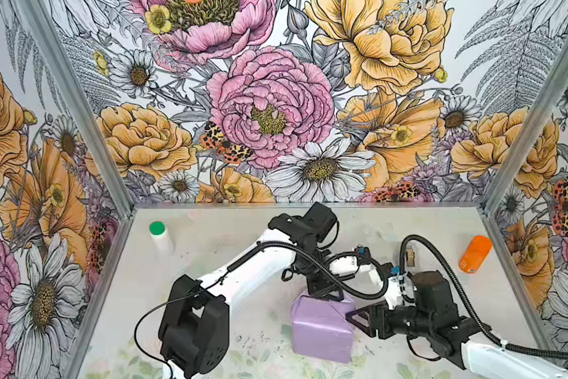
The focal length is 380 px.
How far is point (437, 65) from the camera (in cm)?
94.8
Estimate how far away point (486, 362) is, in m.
0.583
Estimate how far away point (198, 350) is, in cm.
54.1
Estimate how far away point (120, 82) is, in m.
0.970
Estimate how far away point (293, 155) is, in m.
1.142
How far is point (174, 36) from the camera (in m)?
0.893
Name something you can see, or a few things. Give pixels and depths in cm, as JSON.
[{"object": "orange bottle", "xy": [476, 251], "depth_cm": 105.5}, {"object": "white bottle green cap", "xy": [160, 235], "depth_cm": 105.5}]
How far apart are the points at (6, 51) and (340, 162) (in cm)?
83.6
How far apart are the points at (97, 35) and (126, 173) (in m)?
0.410
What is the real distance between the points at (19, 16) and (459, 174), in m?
1.204
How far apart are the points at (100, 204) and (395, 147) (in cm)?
89.5
